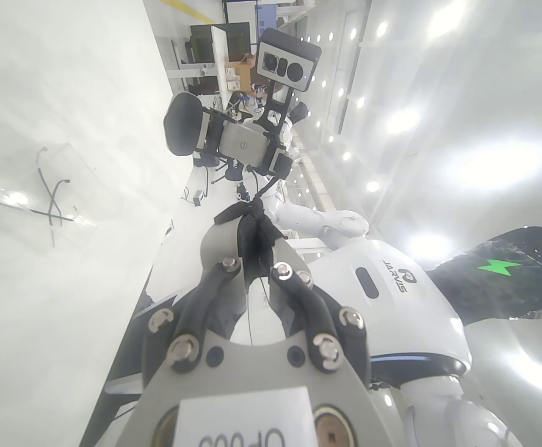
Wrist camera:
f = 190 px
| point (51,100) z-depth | 0.25 m |
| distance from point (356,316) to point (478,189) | 4.69 m |
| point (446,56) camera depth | 3.12 m |
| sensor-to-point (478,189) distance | 3.10 m |
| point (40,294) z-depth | 0.22 m |
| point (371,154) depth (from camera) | 4.55 m |
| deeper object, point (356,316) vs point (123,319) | point (123,319) |
